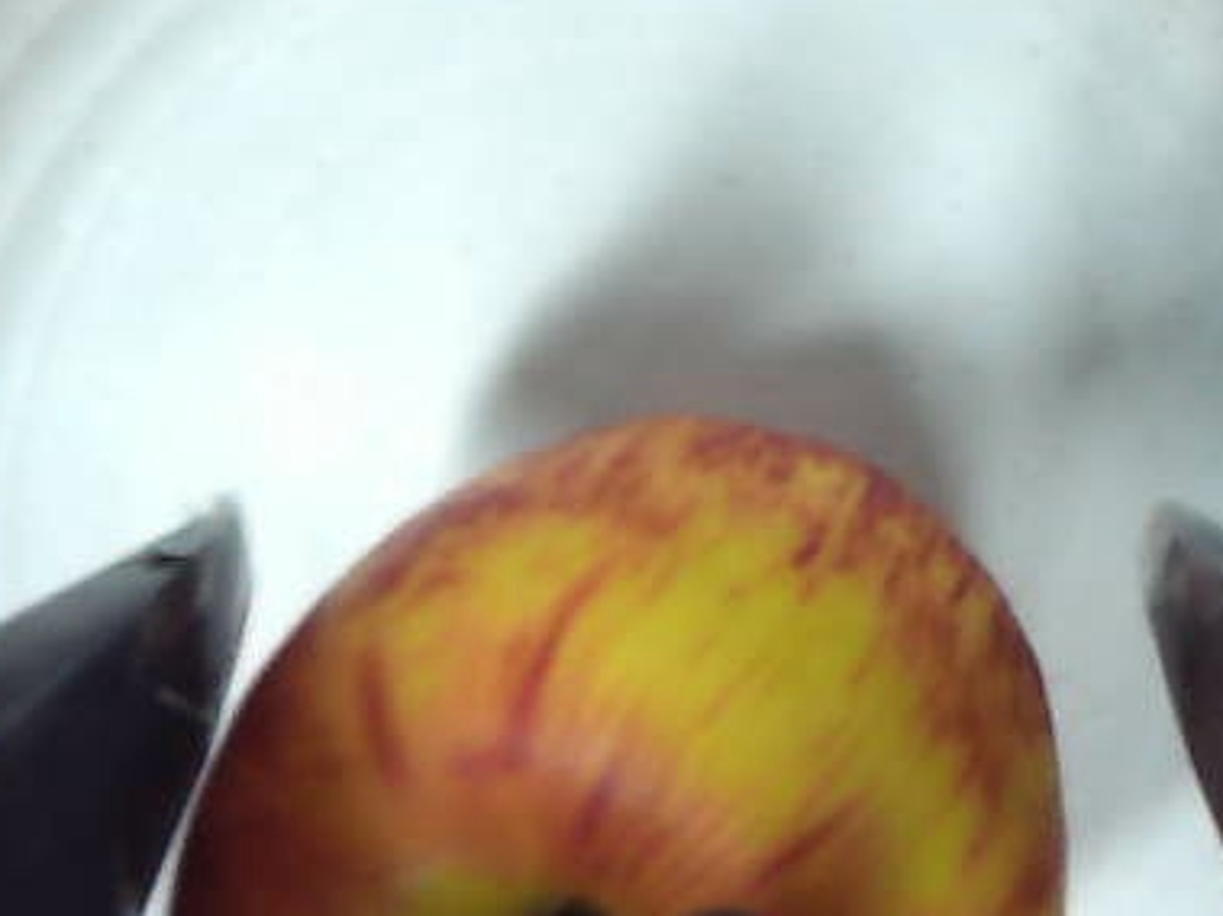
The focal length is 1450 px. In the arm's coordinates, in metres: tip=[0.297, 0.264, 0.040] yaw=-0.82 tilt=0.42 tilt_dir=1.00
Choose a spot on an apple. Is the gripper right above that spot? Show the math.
Apple: at (643, 759)
Going straight down, the gripper lands at: (702, 547)
Gap right in the image ~ 0.002 m
Gap up in the image ~ -0.007 m
Image right, in the arm's axes = (cos(yaw), sin(yaw)) = (cos(-0.82), sin(-0.82)) = (0.682, -0.731)
Image up, in the arm's axes = (-sin(yaw), cos(yaw)) = (0.731, 0.682)
Move = gap right * image right + gap up * image up = 0.002 * (0.682, -0.731) + (-0.007) * (0.731, 0.682) = (-0.004, -0.006) m
Target = tip + move = (0.297, 0.264) + (-0.004, -0.006) = (0.293, 0.258) m
Length of the move = sqrt((-0.004)**2 + (-0.006)**2) = 0.007 m
Lined up (within 0.02 m)? 0.007 < 0.02, so yes
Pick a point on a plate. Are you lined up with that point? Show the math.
Plate: at (679, 79)
Going straight down, the gripper lands at: (702, 547)
Gap right in the image ~ -0.005 m
Gap up in the image ~ 0.047 m
Image right, in the arm's axes = (cos(yaw), sin(yaw)) = (cos(-0.82), sin(-0.82)) = (0.682, -0.731)
Image up, in the arm's axes = (-sin(yaw), cos(yaw)) = (0.731, 0.682)
Move = gap right * image right + gap up * image up = -0.005 * (0.682, -0.731) + 0.047 * (0.731, 0.682) = (0.031, 0.036) m
Target = tip + move = (0.297, 0.264) + (0.031, 0.036) = (0.328, 0.300) m
Length of the move = sqrt(0.031**2 + 0.036**2) = 0.048 m
Lined up (within 0.02 m)? 0.048 >= 0.02, so no
